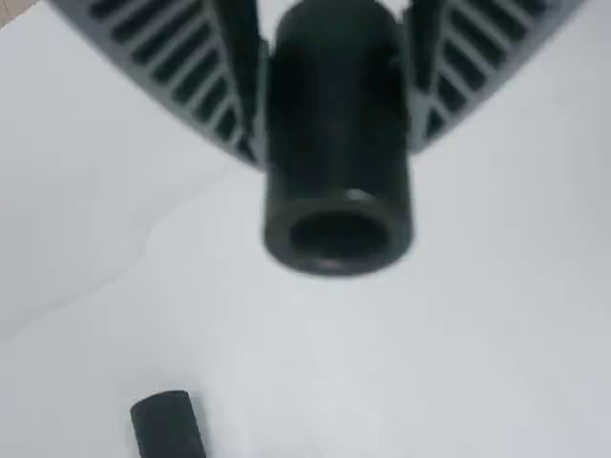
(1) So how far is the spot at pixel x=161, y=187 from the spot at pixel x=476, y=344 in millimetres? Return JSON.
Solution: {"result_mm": 235}
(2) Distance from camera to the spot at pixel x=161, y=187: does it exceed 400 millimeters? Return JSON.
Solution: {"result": false}
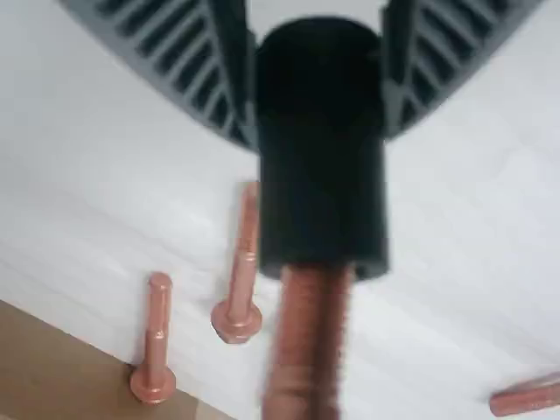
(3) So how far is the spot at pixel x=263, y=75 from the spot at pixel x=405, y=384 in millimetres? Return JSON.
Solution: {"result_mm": 186}
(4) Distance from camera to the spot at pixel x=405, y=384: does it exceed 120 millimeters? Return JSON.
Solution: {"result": true}
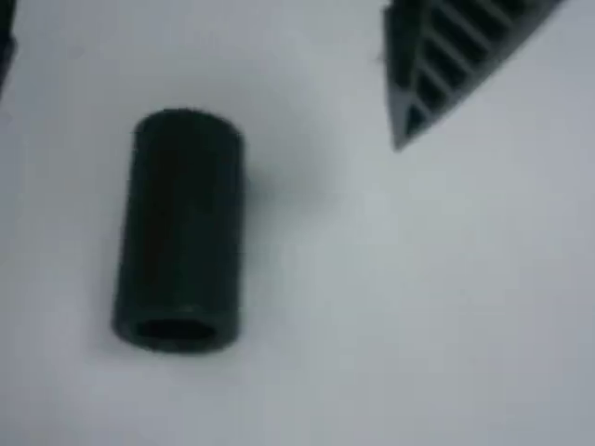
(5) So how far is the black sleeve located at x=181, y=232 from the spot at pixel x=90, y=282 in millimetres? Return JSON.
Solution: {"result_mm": 66}
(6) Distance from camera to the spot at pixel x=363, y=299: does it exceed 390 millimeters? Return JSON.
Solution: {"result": false}
